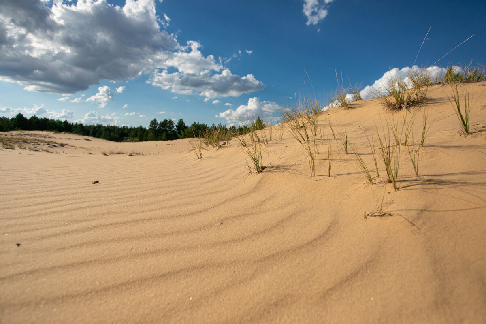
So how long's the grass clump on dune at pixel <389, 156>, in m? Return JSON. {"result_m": 0.38}
